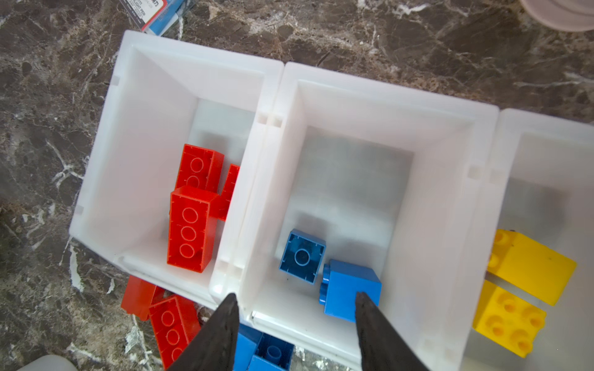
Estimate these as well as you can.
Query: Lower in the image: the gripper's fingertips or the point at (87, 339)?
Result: In the image, the point at (87, 339) appears lower than the gripper's fingertips.
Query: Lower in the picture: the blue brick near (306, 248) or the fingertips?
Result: In the picture, the fingertips appear lower than the blue brick near (306, 248).
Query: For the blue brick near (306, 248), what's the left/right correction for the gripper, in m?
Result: 0.011 metres to the right, more or less.
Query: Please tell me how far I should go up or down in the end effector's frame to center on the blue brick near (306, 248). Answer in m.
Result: For the arm to point straight at the blue brick near (306, 248), its up/down shift in the gripper frame is 0.035 metres down.
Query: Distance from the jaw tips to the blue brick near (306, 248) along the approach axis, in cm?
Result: Approx. 7.2 centimetres.
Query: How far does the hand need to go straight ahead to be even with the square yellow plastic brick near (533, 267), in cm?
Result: 3.9 centimetres along the approach axis.
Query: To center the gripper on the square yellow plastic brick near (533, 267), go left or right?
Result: right
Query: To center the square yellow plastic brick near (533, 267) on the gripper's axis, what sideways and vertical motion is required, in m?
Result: Move 0.163 metres to the right and 0.022 metres down.
